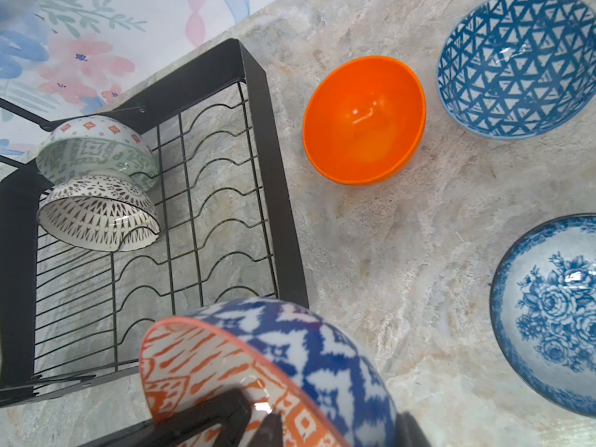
- the plain orange bowl located at (x=366, y=113) aperture needed: 11 centimeters.
- dist the blue geometric bowl located at (x=521, y=68) to the plain orange bowl located at (x=366, y=113): 14 centimeters.
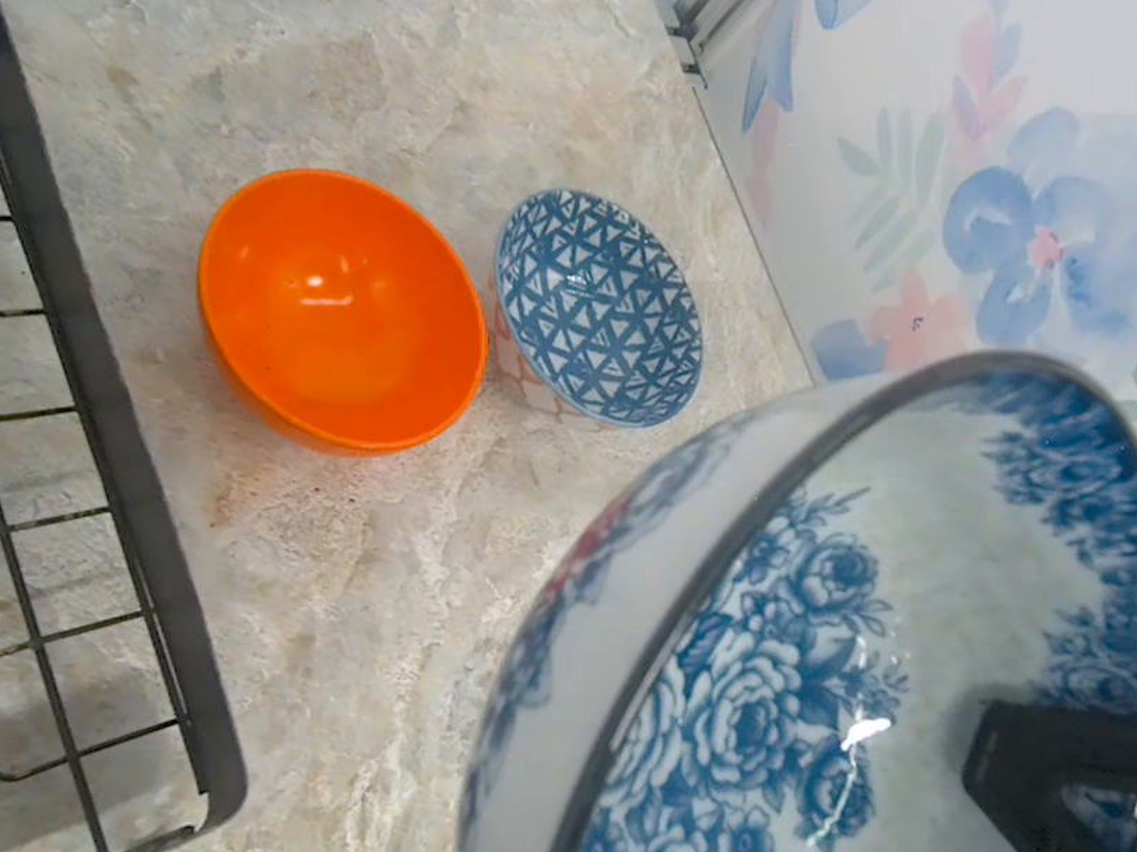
- the blue geometric bowl located at (x=590, y=290) aperture needed: 9 centimeters.
- dist the blue-and-white floral bowl located at (x=888, y=557) to the blue geometric bowl located at (x=590, y=290): 36 centimeters.
